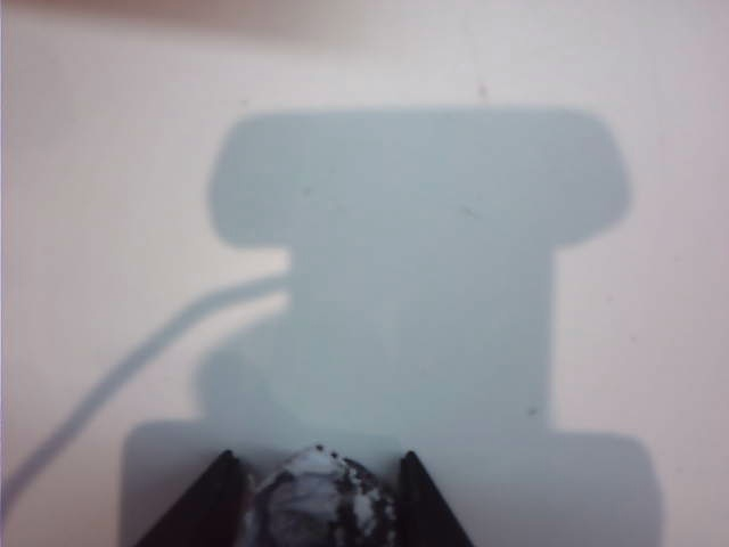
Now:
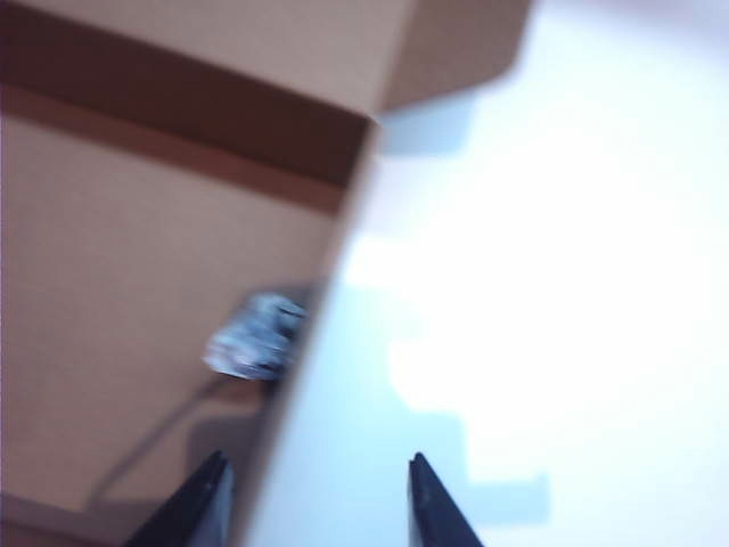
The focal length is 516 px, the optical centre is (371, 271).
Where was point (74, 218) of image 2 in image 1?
out of view
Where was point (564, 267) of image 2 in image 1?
out of view
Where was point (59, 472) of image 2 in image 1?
out of view
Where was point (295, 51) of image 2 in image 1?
out of view
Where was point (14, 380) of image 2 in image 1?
out of view
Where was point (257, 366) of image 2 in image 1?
out of view
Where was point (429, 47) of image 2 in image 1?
out of view
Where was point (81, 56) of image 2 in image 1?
out of view
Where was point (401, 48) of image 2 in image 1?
out of view
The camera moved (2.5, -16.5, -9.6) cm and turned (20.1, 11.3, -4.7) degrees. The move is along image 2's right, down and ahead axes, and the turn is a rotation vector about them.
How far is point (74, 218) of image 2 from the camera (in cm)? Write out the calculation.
Match in image 1: out of view, so can't triangulate
Depth ≈ 24.1 cm
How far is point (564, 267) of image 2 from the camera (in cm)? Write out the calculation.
Match in image 1: out of view, so can't triangulate
Depth ≈ 27.3 cm
